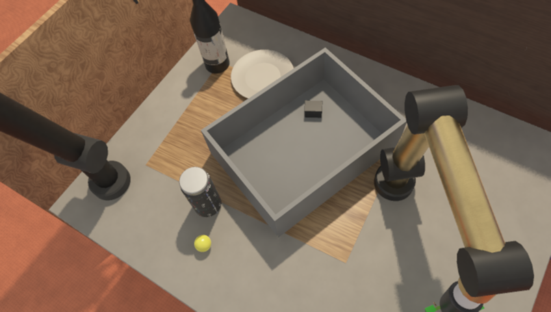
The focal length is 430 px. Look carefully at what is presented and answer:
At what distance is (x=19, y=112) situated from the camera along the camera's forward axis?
760 mm

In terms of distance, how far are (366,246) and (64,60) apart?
0.932m

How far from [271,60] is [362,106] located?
1.042 ft

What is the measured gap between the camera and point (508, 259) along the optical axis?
2.054ft

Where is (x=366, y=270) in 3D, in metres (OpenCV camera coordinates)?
(0.210, 0.262, 0.991)

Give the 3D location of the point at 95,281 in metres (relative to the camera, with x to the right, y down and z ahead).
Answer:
(-0.741, 0.517, 1.772)

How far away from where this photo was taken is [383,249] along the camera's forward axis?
1010 mm

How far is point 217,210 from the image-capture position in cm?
107.3

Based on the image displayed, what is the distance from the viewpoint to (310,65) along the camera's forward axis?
114.9 centimetres

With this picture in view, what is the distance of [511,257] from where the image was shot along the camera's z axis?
62.7 cm

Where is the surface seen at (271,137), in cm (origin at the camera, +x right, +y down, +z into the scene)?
(-1.1, -5.0, 116.9)

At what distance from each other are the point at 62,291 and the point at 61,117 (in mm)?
877

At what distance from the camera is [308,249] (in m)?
1.024

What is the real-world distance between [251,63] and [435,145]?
0.720 meters

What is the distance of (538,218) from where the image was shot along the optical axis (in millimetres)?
1017

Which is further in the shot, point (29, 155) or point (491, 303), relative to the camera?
point (29, 155)

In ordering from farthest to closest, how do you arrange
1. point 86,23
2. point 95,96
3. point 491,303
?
point 95,96
point 86,23
point 491,303

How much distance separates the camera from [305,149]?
1.145 meters

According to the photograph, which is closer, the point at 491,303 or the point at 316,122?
the point at 491,303

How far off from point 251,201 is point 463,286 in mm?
537

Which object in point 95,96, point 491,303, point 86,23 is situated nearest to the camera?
point 491,303

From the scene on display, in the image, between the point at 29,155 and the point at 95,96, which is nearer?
the point at 29,155

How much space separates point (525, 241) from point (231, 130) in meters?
0.753
